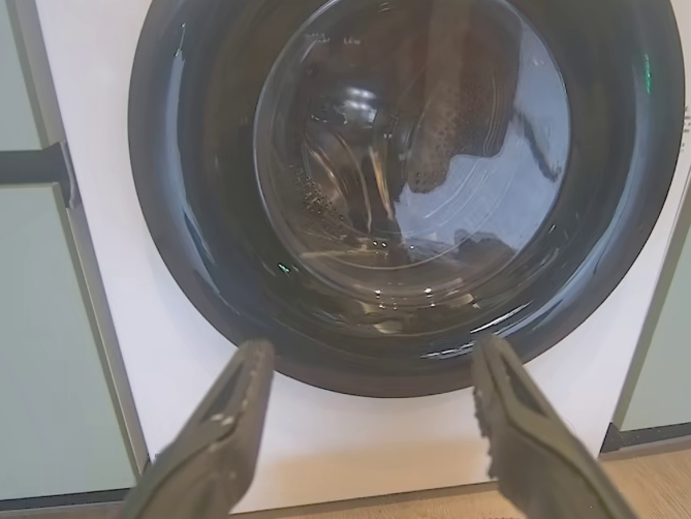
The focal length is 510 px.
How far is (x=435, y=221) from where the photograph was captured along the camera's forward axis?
1.707 ft

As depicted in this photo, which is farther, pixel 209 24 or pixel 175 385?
pixel 175 385

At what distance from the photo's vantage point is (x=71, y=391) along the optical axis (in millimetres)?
548

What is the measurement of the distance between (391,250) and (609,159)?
22.7cm

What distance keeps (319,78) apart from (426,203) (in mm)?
158

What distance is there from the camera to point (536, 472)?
0.236 ft

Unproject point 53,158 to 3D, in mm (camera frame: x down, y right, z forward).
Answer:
(-84, -244, 444)

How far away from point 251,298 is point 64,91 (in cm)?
22.5

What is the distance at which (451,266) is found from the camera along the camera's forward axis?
0.532 meters

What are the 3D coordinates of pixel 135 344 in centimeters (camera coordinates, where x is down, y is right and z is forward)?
(8.6, -21.0, 52.0)

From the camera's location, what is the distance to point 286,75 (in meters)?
0.430

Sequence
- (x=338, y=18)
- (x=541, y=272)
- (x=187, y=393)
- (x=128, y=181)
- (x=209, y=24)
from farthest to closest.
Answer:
(x=187, y=393), (x=541, y=272), (x=128, y=181), (x=338, y=18), (x=209, y=24)

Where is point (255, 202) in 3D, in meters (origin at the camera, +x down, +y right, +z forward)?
(-0.051, -0.081, 0.470)

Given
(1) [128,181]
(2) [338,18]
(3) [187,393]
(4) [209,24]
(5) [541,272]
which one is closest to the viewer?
(4) [209,24]

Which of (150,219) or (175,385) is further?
(175,385)

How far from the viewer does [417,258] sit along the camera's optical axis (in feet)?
1.743

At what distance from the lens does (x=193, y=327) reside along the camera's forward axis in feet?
1.698

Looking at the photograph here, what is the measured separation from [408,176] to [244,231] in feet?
0.542

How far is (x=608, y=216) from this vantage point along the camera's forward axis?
48.2 centimetres

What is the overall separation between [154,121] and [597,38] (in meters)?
0.372

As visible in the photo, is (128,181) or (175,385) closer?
(128,181)

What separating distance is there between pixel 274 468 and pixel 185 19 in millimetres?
491

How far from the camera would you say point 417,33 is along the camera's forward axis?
17.19 inches
